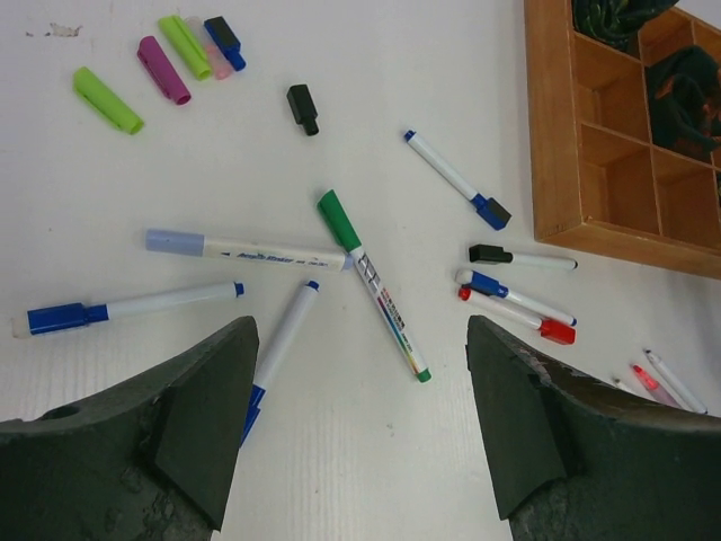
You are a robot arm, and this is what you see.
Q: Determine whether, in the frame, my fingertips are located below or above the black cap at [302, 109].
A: below
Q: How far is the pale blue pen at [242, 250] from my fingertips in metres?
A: 0.133 m
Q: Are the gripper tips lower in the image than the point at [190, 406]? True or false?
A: false
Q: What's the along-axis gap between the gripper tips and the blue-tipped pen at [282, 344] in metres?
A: 0.051 m
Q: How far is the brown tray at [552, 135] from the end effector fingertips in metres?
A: 0.292 m
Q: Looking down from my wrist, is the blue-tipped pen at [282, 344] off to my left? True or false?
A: true
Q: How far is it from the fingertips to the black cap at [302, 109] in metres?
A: 0.195 m
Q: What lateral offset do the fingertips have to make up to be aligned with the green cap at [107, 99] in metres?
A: 0.144 m left
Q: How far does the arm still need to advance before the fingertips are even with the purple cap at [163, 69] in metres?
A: 0.181 m
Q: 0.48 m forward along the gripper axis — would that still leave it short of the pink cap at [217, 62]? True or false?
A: false
